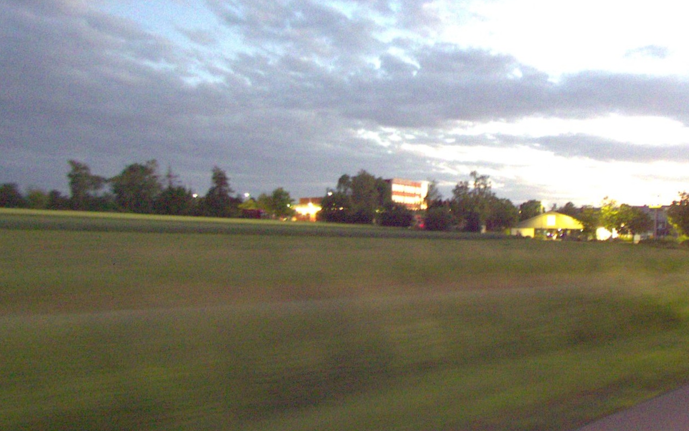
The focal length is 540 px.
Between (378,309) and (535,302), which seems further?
(535,302)

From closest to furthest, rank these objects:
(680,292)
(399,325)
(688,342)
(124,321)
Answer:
(124,321) → (399,325) → (688,342) → (680,292)

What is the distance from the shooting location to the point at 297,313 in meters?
6.72

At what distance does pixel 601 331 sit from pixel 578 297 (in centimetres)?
79

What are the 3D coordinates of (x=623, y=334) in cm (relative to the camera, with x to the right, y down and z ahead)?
(472, 193, 860)

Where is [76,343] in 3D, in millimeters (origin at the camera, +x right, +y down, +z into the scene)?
(-2717, 1265, 5814)

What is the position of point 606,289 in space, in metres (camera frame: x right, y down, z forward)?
(4.99, 1.34, 9.78)

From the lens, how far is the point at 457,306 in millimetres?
8259

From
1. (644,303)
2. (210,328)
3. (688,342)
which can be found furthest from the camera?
(644,303)

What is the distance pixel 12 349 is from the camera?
5153 mm

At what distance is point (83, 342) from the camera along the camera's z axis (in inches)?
226

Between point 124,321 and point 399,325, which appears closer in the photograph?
point 124,321

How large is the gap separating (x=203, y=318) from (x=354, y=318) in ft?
5.97

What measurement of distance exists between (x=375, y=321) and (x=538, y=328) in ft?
9.86

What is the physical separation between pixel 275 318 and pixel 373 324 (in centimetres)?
124

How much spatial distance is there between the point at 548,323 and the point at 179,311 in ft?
17.9

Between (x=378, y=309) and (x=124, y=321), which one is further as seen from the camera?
(x=378, y=309)

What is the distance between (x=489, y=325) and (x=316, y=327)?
2.49 metres

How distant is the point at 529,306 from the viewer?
8903 millimetres

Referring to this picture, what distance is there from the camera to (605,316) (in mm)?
8945

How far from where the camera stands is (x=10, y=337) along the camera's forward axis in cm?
493

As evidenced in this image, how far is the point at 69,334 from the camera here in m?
5.39

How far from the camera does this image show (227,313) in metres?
6.17
